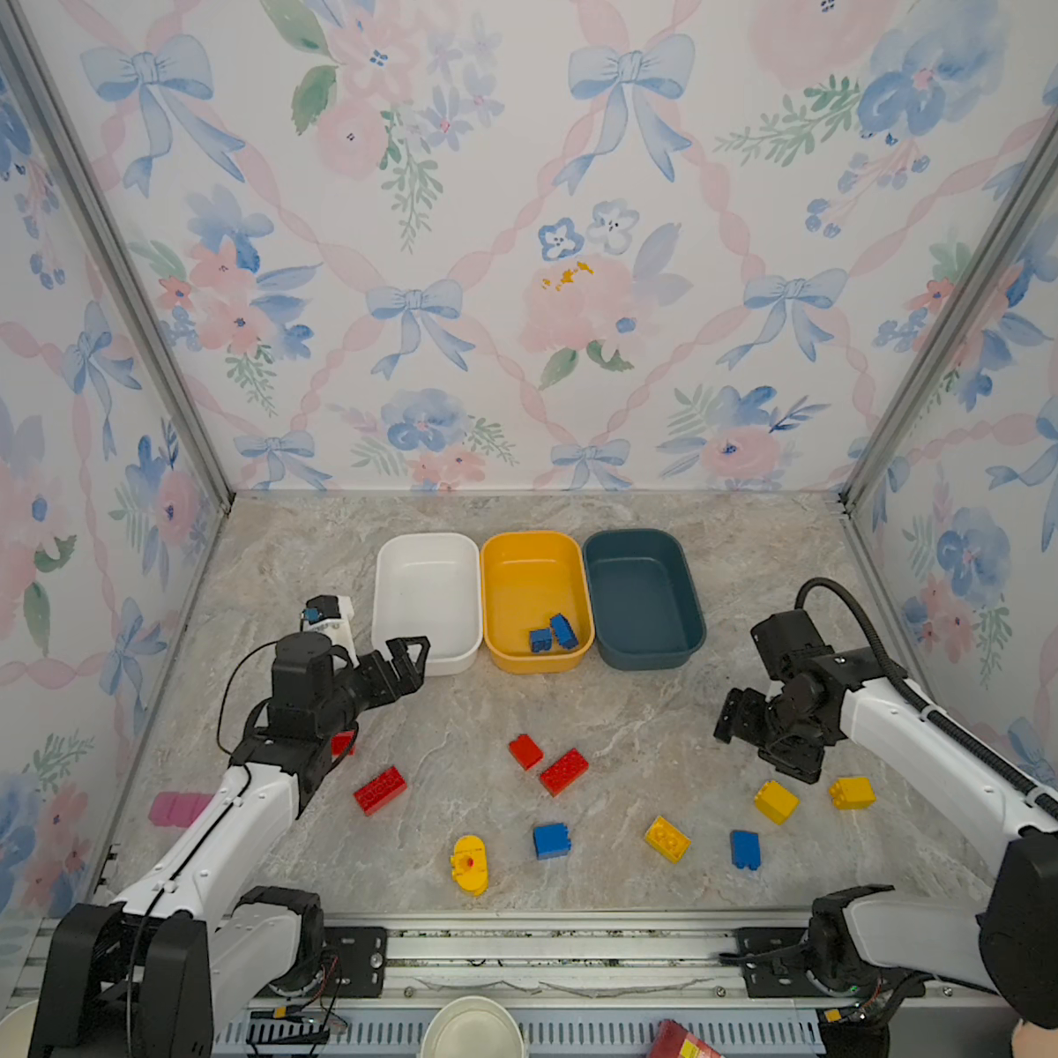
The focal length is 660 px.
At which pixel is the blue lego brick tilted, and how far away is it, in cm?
(565, 636), 100.2 cm
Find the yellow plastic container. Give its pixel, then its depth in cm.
(536, 604), 106.0 cm
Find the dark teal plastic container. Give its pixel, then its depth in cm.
(647, 608), 106.6 cm
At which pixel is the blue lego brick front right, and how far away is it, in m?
(745, 844), 0.842 m
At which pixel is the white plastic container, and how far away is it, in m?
(415, 574), 1.142 m
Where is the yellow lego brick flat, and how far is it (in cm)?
(670, 842), 83.2 cm
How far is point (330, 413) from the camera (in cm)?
112.8
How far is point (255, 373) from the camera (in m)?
1.068
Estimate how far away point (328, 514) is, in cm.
120.5
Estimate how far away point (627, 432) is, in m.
1.164
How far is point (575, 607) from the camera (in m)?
1.066
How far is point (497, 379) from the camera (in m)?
1.080
